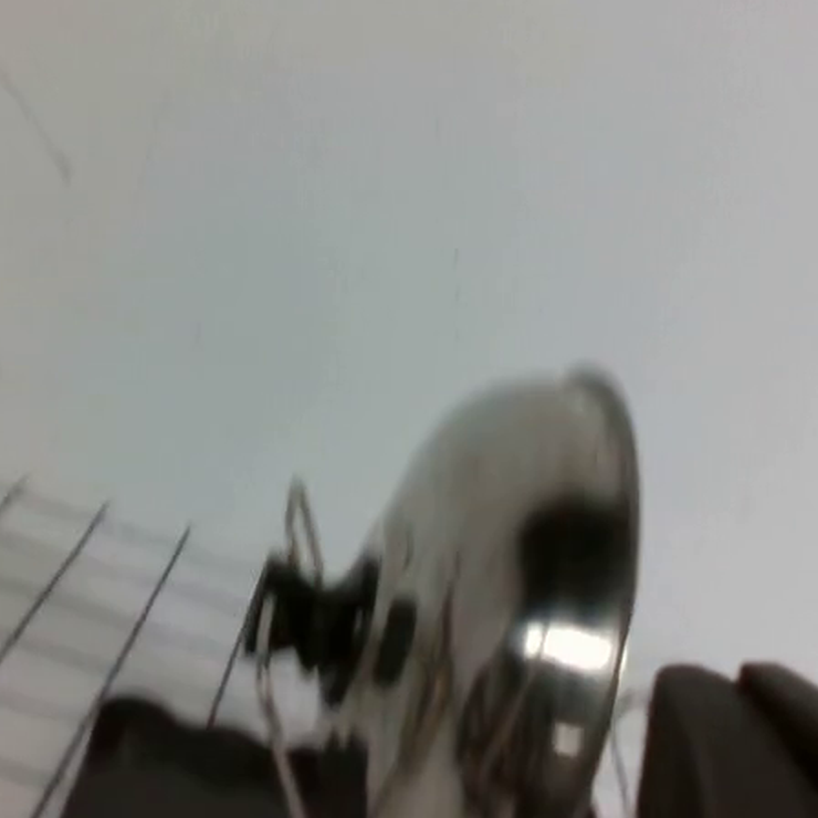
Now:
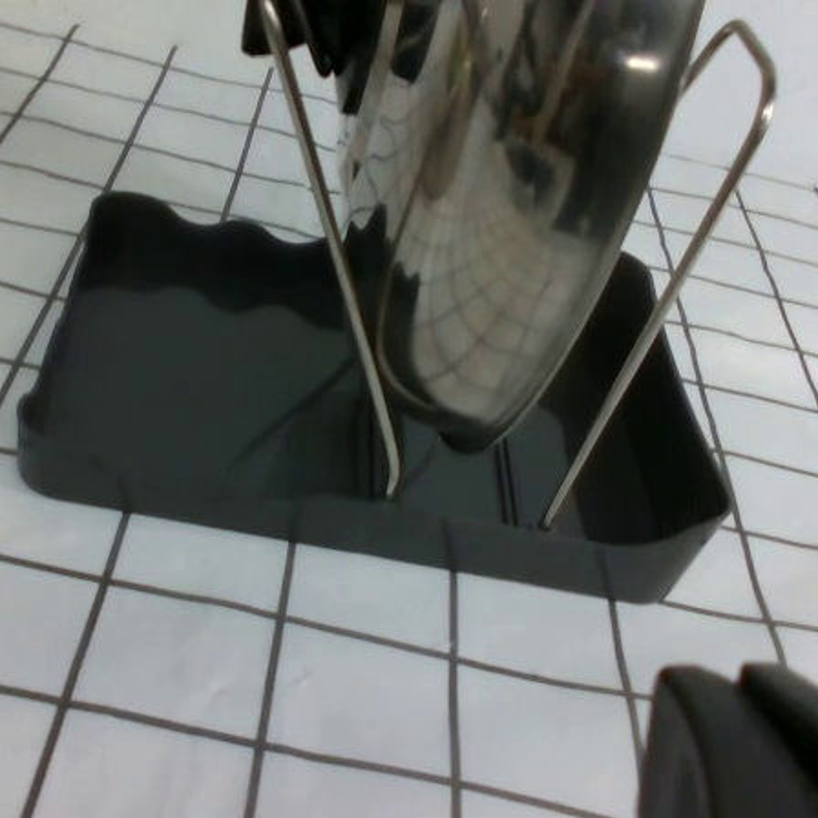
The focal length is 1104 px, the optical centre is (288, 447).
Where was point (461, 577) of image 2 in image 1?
out of view
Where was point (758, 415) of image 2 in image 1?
out of view
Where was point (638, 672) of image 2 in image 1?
out of view
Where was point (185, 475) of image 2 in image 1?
out of view
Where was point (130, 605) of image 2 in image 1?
out of view
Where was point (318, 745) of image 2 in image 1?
out of view
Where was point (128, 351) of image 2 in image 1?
out of view
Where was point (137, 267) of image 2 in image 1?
[130, 760]
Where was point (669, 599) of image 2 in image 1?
out of view
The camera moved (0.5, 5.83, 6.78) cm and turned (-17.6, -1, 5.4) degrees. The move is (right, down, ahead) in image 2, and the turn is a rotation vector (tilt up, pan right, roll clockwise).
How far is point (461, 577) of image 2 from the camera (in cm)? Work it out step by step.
In image 1: out of view, so can't triangulate
Estimated depth ≈ 33.8 cm
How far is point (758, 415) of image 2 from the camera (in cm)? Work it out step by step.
In image 1: out of view, so can't triangulate
Estimated depth ≈ 43.7 cm
